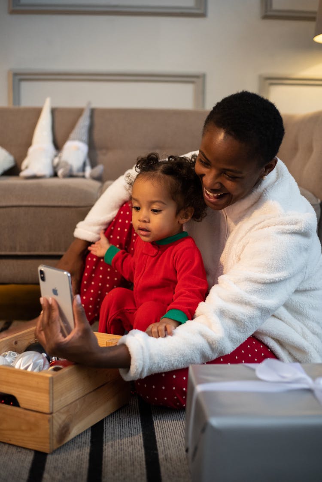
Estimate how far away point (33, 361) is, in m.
1.00
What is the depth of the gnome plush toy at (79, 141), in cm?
220.5
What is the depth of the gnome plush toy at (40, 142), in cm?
221.1
